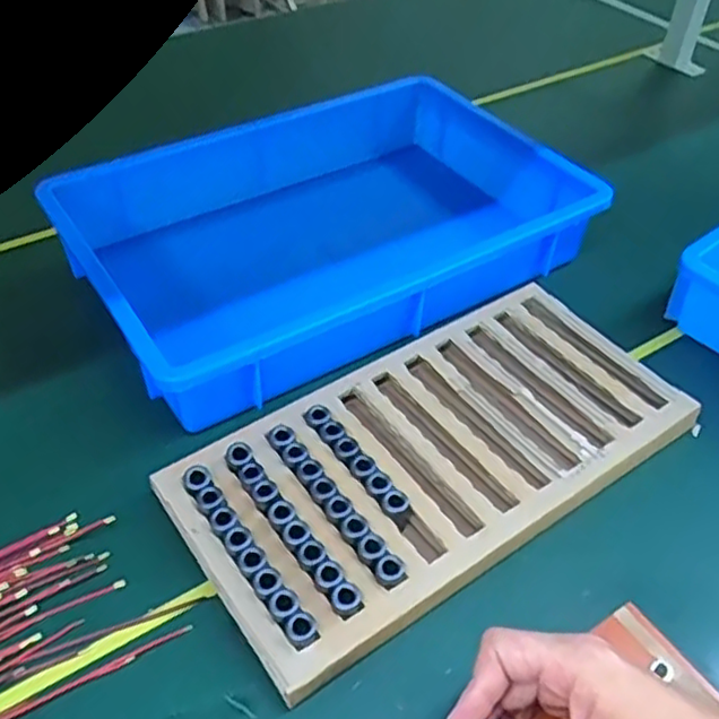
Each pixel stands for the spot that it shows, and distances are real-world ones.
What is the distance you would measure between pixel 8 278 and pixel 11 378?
0.306ft

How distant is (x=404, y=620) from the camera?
41.7 centimetres

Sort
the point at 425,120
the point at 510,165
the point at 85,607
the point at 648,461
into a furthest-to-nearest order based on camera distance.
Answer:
the point at 425,120 > the point at 510,165 > the point at 648,461 > the point at 85,607

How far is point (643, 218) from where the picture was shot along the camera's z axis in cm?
101.6

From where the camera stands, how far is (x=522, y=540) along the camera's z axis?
18.01 inches

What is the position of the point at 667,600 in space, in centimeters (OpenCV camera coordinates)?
(19.3, 15.1, 45.8)

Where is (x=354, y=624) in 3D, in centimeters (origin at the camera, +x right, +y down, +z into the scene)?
(-0.3, 15.0, 41.4)

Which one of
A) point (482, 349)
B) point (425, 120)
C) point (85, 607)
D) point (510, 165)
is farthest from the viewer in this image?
point (425, 120)

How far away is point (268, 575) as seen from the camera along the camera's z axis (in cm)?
42.4

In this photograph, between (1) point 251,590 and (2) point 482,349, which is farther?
(2) point 482,349

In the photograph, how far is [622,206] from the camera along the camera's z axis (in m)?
1.02

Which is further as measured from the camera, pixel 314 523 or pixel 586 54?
pixel 586 54

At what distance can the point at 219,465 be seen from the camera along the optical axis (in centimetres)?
48.1

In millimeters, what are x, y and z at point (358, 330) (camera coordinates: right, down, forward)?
(0, -24, 601)

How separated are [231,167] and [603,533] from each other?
47.2cm

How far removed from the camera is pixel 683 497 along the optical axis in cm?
50.4

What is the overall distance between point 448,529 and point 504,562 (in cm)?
3.9

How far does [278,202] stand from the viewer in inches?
28.37

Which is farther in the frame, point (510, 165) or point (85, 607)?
point (510, 165)

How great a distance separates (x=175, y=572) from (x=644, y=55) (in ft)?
2.77

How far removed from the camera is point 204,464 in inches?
18.90

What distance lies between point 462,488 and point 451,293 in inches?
8.55

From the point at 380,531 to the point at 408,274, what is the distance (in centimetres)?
25.9
